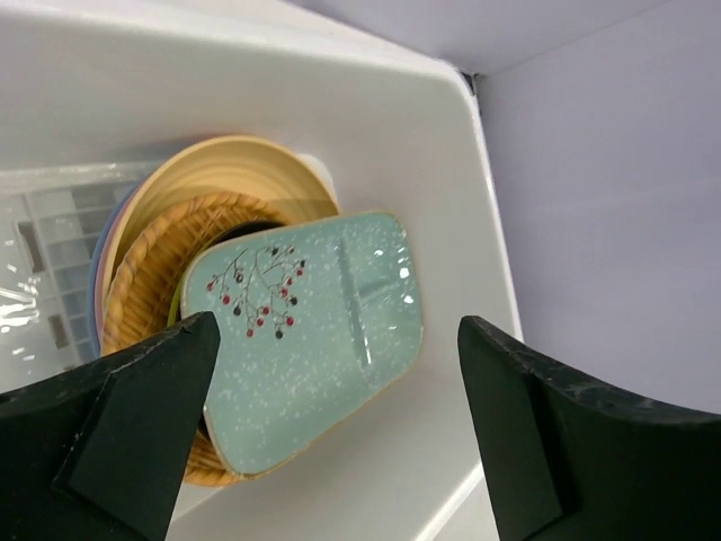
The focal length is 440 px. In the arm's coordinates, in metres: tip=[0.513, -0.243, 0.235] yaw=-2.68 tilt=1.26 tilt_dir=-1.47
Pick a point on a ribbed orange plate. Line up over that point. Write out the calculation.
Ribbed orange plate: pixel (152, 265)
Where the gripper would land: (169, 339)
Offset right in the image ≈ -0.012 m
Offset up in the image ≈ 0.038 m
Image right, in the arm's axes = (cos(yaw), sin(yaw)) = (cos(-2.68), sin(-2.68)) = (-0.895, -0.445)
Image up, in the arm's axes = (-sin(yaw), cos(yaw)) = (0.445, -0.895)
Move = offset right · image right + offset up · image up = -0.012 · (-0.895, -0.445) + 0.038 · (0.445, -0.895) = (0.028, -0.029) m
Goal = tip + move = (0.513, -0.243) + (0.028, -0.029) = (0.541, -0.272) m
Distance to move = √(0.028² + (-0.029)²) = 0.040 m
Lined up already (within 0.02 m)? 0.040 ≥ 0.02, so no
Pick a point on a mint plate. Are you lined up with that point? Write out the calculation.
Mint plate: pixel (314, 338)
Where the gripper would land: (169, 339)
Offset right in the image ≈ 0.099 m
Offset up in the image ≈ 0.006 m
Image right, in the arm's axes = (cos(yaw), sin(yaw)) = (cos(-2.68), sin(-2.68)) = (-0.895, -0.445)
Image up, in the arm's axes = (-sin(yaw), cos(yaw)) = (0.445, -0.895)
Move = offset right · image right + offset up · image up = 0.099 · (-0.895, -0.445) + 0.006 · (0.445, -0.895) = (-0.086, -0.049) m
Goal = tip + move = (0.513, -0.243) + (-0.086, -0.049) = (0.427, -0.292) m
Distance to move = √((-0.086)² + (-0.049)²) = 0.099 m
Lined up (within 0.02 m)? 0.099 ≥ 0.02, so no
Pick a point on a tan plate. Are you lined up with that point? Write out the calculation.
Tan plate: pixel (248, 162)
Where the gripper would land: (169, 339)
Offset right in the image ≈ 0.044 m
Offset up in the image ≈ 0.117 m
Image right, in the arm's axes = (cos(yaw), sin(yaw)) = (cos(-2.68), sin(-2.68)) = (-0.895, -0.445)
Image up, in the arm's axes = (-sin(yaw), cos(yaw)) = (0.445, -0.895)
Move = offset right · image right + offset up · image up = 0.044 · (-0.895, -0.445) + 0.117 · (0.445, -0.895) = (0.013, -0.124) m
Goal = tip + move = (0.513, -0.243) + (0.013, -0.124) = (0.526, -0.367) m
Distance to move = √(0.013² + (-0.124)²) = 0.125 m
Lined up (within 0.02 m)? 0.125 ≥ 0.02, so no
